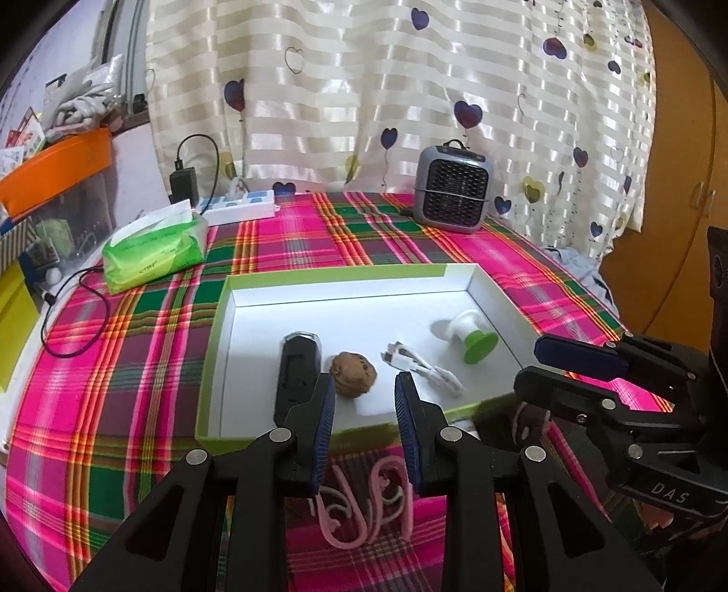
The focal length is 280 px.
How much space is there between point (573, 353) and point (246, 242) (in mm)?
365

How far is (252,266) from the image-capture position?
0.968 feet

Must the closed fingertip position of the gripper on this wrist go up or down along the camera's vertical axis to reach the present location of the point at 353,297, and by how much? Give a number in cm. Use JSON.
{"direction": "up", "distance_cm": 4.6}

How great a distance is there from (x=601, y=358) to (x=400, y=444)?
12.9 centimetres

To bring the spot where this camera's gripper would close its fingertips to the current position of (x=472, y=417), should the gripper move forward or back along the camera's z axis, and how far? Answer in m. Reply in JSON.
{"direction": "forward", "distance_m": 0.025}

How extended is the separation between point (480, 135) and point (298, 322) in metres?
0.557

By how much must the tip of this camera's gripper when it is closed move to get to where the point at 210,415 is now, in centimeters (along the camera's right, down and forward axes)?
(-8.8, 2.7, 0.5)

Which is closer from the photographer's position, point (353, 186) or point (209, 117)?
point (209, 117)

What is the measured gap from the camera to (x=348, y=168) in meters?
0.497

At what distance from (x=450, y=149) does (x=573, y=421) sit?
39.0 cm

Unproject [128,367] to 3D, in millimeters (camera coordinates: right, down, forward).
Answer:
(-198, 49, 170)

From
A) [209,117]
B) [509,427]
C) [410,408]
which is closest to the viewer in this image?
[410,408]

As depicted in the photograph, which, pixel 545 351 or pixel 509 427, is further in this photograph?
pixel 509 427

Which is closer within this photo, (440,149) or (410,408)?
(410,408)

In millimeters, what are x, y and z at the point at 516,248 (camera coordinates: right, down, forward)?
(255, -102, 413)

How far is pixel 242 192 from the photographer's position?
0.416m

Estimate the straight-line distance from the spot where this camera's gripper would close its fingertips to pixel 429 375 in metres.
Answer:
0.081

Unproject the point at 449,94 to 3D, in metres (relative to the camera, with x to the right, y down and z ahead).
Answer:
(0.178, -0.445, 0.436)

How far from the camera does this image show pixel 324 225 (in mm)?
395

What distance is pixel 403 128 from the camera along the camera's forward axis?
17.81 inches

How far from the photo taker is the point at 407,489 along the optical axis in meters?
0.122

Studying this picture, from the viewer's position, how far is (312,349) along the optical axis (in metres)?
0.183

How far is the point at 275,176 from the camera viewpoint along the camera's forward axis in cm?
46.4

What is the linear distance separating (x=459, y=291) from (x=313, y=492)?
0.854 ft

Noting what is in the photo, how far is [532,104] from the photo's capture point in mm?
433

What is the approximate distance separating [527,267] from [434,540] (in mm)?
377

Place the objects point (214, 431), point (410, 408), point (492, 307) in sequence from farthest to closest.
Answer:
point (492, 307), point (214, 431), point (410, 408)
